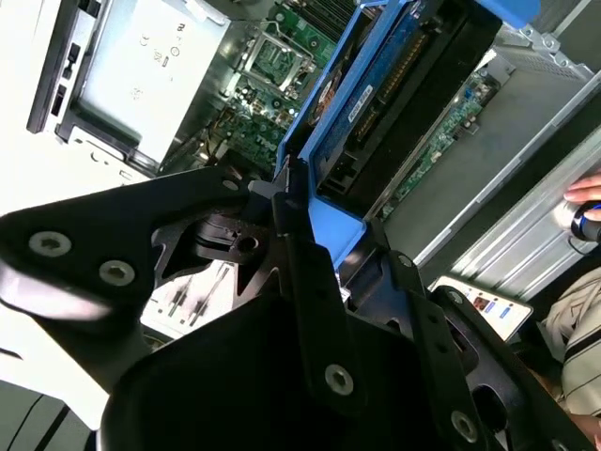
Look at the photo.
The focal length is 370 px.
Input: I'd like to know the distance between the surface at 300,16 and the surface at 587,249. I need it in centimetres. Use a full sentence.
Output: Measured in 3D, the distance from the surface at 300,16 to the surface at 587,249 is 49.1 cm.
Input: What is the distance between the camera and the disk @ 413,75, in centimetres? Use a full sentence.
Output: In this image, the depth of the disk @ 413,75 is roughly 13.0 cm.
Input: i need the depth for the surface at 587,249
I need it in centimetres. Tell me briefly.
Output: The surface at 587,249 sits 51.3 cm from the camera.
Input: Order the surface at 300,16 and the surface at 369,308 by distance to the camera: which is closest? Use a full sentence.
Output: Between the surface at 300,16 and the surface at 369,308, the one closer to the camera is the surface at 369,308.
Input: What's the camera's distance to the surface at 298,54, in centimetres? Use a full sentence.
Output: The distance from the camera to the surface at 298,54 is 39.6 cm.
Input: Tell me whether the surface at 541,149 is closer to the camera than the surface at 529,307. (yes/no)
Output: Yes
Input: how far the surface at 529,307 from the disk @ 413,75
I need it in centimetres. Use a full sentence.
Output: The 3D distance between the surface at 529,307 and the disk @ 413,75 comes to 54.3 cm.
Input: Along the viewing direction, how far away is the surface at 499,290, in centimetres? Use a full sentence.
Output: In this image, the depth of the surface at 499,290 is roughly 55.7 cm.
